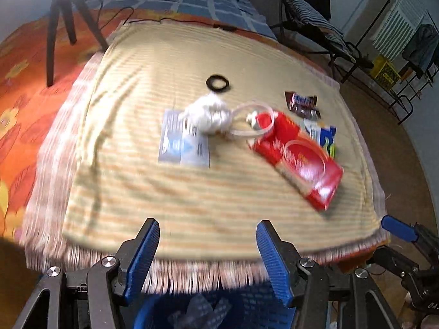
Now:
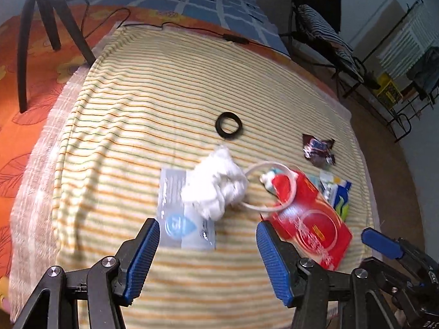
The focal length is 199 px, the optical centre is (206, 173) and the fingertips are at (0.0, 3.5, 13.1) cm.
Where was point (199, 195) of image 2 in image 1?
[193, 122]
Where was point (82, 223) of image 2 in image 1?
[101, 146]
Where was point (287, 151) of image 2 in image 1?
[271, 103]
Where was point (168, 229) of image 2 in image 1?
[169, 148]
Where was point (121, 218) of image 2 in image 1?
[132, 142]
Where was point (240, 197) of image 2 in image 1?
[227, 124]
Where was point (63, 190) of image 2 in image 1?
[86, 127]
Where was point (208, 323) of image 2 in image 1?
[207, 236]
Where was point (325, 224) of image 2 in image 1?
[310, 155]
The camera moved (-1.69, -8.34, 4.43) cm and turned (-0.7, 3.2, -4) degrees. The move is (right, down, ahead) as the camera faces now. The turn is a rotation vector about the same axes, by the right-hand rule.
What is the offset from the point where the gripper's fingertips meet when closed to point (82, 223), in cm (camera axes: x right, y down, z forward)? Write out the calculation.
In image 1: (101, 146)
Lens distortion: too large to triangulate
Depth ≈ 14.3 cm
Right of the camera ≈ -10.7 cm
Down from the camera ≈ 4.4 cm
From the fingertips = (right, down, depth) - fingertips = (-10.7, 4.4, 14.3) - (0.0, 3.5, 13.1) = (-10.7, 0.9, 1.2) cm
Between the fingers? no
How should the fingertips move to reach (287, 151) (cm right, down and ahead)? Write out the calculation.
In image 1: (271, 103)
Lens distortion: too large to triangulate
Depth ≈ 27.5 cm
Right of the camera ≈ 11.9 cm
Down from the camera ≈ -3.2 cm
From the fingertips = (right, down, depth) - fingertips = (11.9, -3.2, 27.5) - (0.0, 3.5, 13.1) = (11.9, -6.7, 14.4) cm
Between the fingers? no
